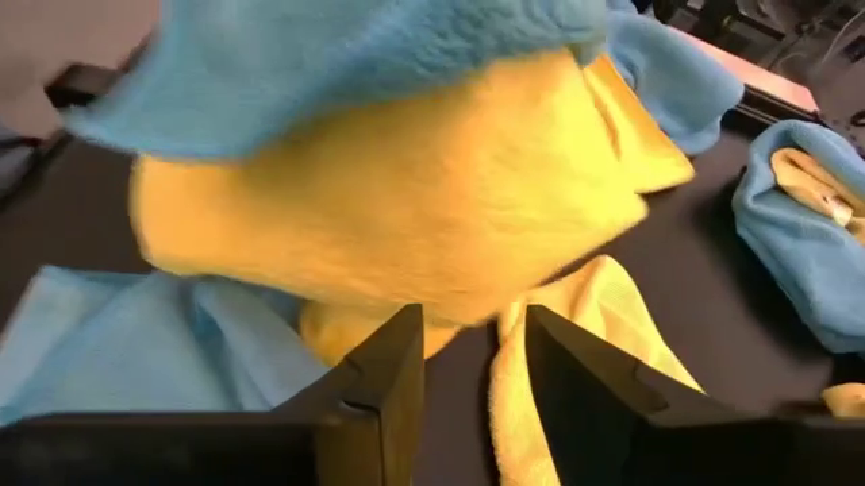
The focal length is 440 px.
<question>how far in front of the tool tip is the yellow microfiber towel near [592, 297], along the approach
Round it. Reply in plain English.</question>
<answer>Ignoring sideways offset, the yellow microfiber towel near [592, 297] is ahead of the fingertips along the gripper's axis by 17 cm.</answer>
<question>In the approach direction, what's the distance between the fingertips and the teal microfiber towel near [806, 249]? Round it. Reply in plain English.</question>
<answer>The approach depth from the fingertips to the teal microfiber towel near [806, 249] is about 25 cm.</answer>
<question>Give the lateral move that would center the gripper on the yellow microfiber towel near [592, 297]. Round it. Reply in plain English.</question>
<answer>With respect to the gripper tips, the lateral displacement of the yellow microfiber towel near [592, 297] is 10 cm to the right.</answer>
<question>Determine the left-right offset of the teal microfiber towel near [806, 249] from the fingertips. Round it. Reply in plain English.</question>
<answer>Seen from the wrist camera, the teal microfiber towel near [806, 249] is offset from the fingertips by 30 cm to the right.</answer>
